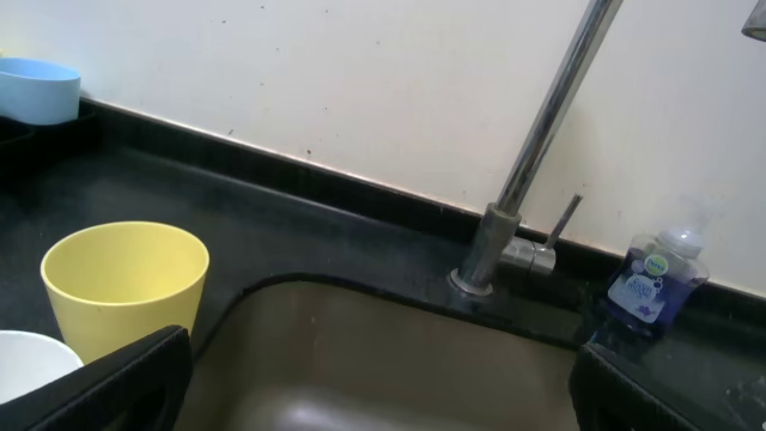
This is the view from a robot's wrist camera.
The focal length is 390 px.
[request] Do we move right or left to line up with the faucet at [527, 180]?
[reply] Right.
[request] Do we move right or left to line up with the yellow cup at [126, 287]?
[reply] Left.
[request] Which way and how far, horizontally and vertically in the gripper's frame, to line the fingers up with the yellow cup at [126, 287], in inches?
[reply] 6.7 inches left and 3.3 inches down.
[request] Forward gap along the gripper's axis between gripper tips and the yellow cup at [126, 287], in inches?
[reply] 5.1 inches.
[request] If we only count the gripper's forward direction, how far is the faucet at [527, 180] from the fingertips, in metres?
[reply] 0.303 metres.
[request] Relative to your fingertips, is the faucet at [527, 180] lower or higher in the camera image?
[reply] Higher.
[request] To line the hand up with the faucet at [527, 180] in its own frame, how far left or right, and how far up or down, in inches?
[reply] 5.6 inches right and 3.0 inches down.
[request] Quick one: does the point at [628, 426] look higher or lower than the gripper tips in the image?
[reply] Lower.
